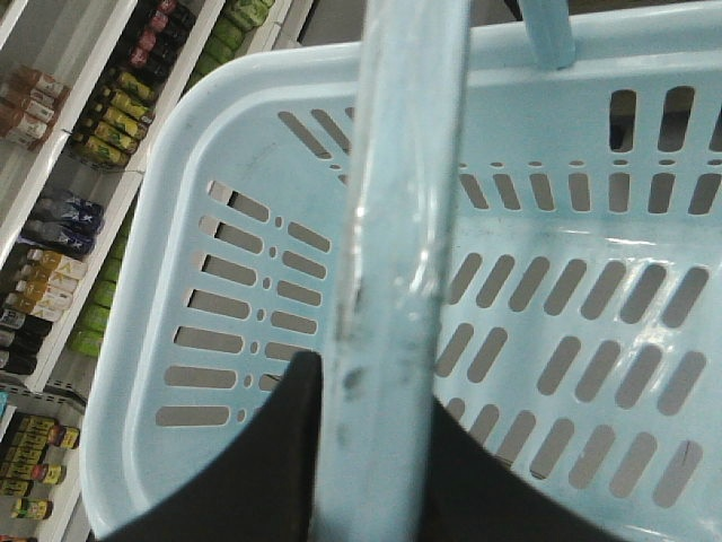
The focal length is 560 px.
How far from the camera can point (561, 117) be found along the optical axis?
0.690 feet

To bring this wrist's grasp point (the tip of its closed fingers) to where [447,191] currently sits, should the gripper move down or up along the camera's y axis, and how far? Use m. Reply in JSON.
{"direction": "up", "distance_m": 0.038}

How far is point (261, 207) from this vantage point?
29.1 cm

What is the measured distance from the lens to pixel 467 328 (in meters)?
0.330

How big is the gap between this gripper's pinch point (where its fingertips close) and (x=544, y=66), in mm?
130

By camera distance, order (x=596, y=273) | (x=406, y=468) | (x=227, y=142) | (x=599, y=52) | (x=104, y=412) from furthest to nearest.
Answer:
(x=596, y=273), (x=227, y=142), (x=104, y=412), (x=599, y=52), (x=406, y=468)

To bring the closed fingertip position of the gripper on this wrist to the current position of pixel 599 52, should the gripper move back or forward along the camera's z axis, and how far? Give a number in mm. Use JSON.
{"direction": "forward", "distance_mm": 60}

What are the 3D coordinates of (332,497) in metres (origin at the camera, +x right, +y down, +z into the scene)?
(-0.002, 0.030, 0.068)

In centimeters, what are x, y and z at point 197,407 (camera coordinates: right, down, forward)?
(-7.0, 7.5, 26.2)

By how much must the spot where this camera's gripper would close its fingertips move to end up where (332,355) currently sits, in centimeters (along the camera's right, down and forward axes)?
(-0.4, -0.7, 0.1)

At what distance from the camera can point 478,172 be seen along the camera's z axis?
0.268 meters

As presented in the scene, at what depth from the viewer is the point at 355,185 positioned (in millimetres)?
84

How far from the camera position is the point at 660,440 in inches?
10.79

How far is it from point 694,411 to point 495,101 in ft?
0.583

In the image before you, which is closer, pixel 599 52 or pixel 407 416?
pixel 407 416

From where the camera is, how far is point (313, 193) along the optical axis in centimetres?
30.7

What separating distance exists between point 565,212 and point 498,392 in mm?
105

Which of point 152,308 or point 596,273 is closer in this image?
point 152,308

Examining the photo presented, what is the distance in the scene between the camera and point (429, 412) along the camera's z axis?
84 mm

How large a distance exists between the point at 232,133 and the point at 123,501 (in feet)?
0.507

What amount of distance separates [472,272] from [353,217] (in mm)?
261

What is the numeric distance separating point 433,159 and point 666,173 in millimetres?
196

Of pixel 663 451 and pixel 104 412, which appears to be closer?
pixel 104 412

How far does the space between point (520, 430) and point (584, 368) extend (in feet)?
0.156

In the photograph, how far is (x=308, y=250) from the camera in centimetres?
33.3

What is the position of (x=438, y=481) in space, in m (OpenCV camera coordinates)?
(0.011, 0.030, 0.071)

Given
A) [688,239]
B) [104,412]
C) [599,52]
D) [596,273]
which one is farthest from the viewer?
[596,273]
